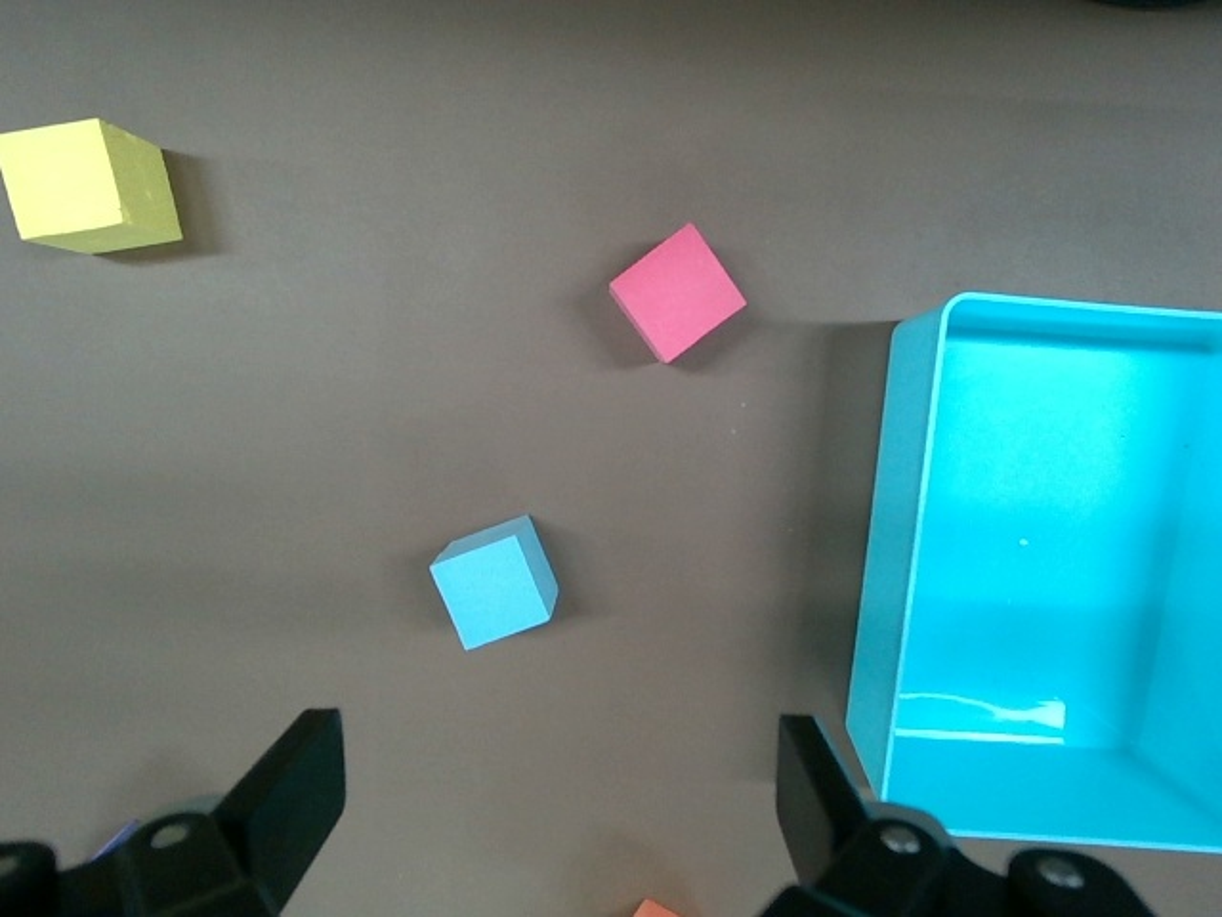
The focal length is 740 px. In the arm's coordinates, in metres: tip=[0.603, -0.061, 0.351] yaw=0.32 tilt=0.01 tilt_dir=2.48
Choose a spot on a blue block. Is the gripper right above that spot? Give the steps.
Blue block: at (493, 577)
Spot straight below the gripper: (597, 491)
Gap right in the picture ≈ -0.064 m
Gap up in the picture ≈ -0.043 m
Picture right, in the arm's axes = (cos(yaw), sin(yaw)) = (cos(0.32), sin(0.32)) = (0.949, 0.315)
Picture up, in the arm's axes = (-sin(yaw), cos(yaw)) = (-0.315, 0.949)
Move = gap right * picture right + gap up * picture up = -0.064 * (0.949, 0.315) + (-0.043) * (-0.315, 0.949) = (-0.047, -0.061) m
Goal = tip + move = (0.603, -0.061) + (-0.047, -0.061) = (0.556, -0.122) m
Distance to move = sqrt((-0.047)^2 + (-0.061)^2) = 0.077 m
Lined up (within 0.02 m)? 0.077 >= 0.02, so no
